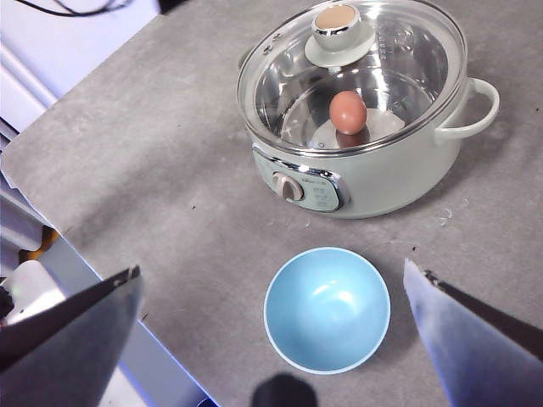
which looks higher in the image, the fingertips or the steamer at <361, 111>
the steamer at <361, 111>
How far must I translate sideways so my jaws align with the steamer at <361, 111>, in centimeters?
right: 9.6 centimeters
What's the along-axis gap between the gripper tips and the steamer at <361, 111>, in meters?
~0.333 meters
